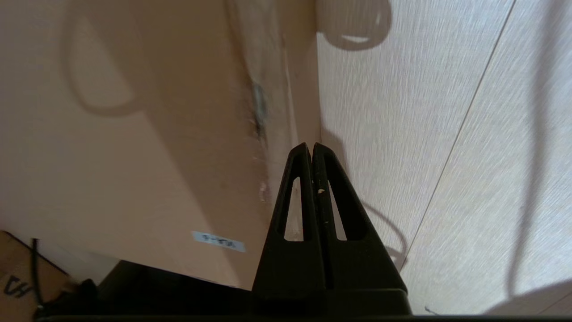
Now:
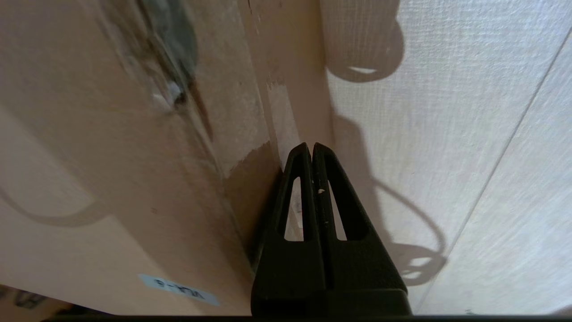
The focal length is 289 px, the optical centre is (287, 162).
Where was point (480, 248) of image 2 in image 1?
[431, 249]
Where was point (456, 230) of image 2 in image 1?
[413, 233]
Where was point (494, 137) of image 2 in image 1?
[435, 161]
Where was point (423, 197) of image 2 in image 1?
[387, 204]
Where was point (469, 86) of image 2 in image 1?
[416, 124]
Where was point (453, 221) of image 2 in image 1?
[410, 225]
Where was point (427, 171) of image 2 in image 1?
[389, 184]
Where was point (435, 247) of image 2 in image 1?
[398, 248]
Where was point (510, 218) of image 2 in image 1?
[451, 224]
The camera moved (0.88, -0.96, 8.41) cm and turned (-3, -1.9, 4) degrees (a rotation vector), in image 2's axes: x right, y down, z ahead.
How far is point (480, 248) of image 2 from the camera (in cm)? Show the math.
Match in image 1: (431, 249)
Lens distortion: small
With the camera's turn undone = (431, 249) rotated by (3, 1.9, -4) degrees = (446, 224)
Disparity in x = 446 - 480 = -34 px
Pixels from centre = 446 - 287 = 159 px
Depth = (focal length × move right - pixels from centre × move ahead) / disparity = (289 × 0.88 - 159 × 8.41) / (-34) = (254.32 - 1337.19) / (-34) = -1082.87 / (-34) = 31.8 cm
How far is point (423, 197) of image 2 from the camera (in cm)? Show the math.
Match in image 1: (387, 204)
Lens distortion: small
With the camera's turn undone = (387, 204) rotated by (3, 1.9, -4) degrees = (399, 182)
Disparity in x = 399 - 423 = -24 px
Pixels from centre = 399 - 287 = 112 px
Depth = (focal length × move right - pixels from centre × move ahead) / disparity = (289 × 0.88 - 112 × 8.41) / (-24) = (254.32 - 941.92) / (-24) = -687.6 / (-24) = 28.7 cm
